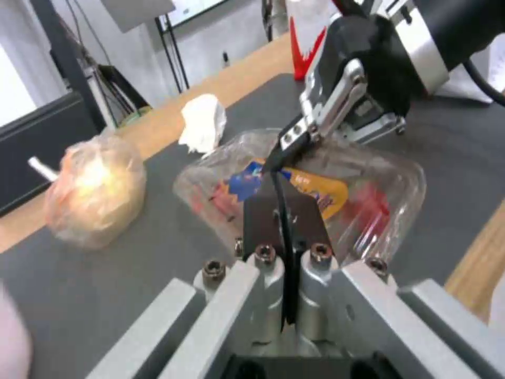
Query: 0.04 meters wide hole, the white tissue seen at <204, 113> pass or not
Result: no
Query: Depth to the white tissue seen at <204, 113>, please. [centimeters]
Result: 34.2
